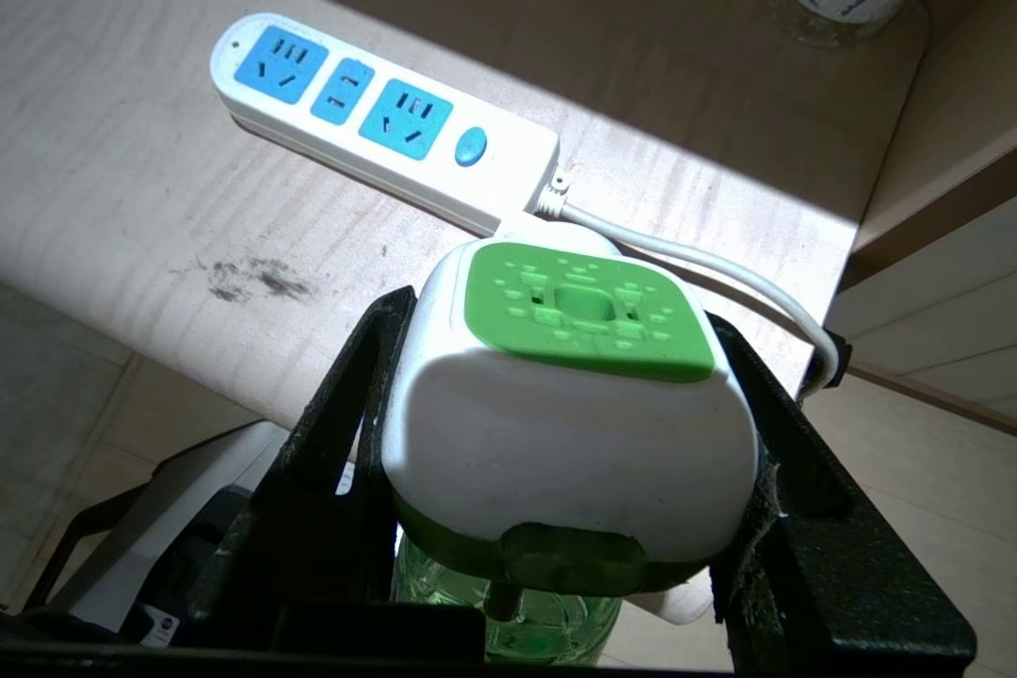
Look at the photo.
**Determine the physical width of the power strip at (339, 104). Round it. Spell it out.**
two inches

**What is the longest measurement of the power strip at (339, 104)? Round it. Spell it out.**
six inches

